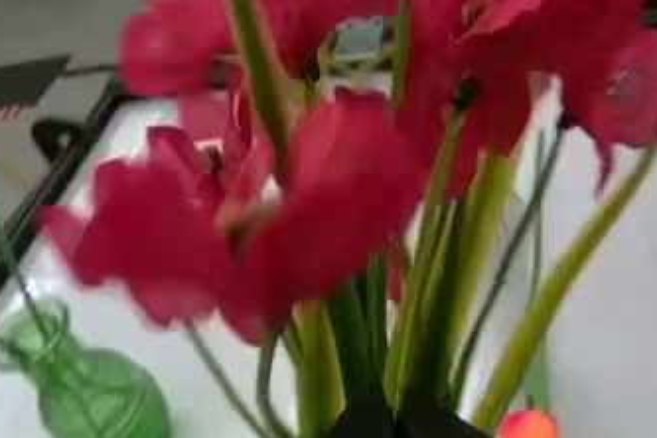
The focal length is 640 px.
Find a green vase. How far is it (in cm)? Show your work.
Location: (103, 405)
Edge pixels: (49, 431), (114, 351)
Size in the image = sqrt((114 - 49)**2 + (431 - 351)**2) = 103 px
True size ~ 6.1 cm
Distance = focal length * true size / size in the image = 640 * 6.1 / 103 = 37.9 cm
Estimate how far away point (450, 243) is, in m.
0.117
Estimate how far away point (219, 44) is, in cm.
11.1
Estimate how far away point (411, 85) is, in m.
0.107
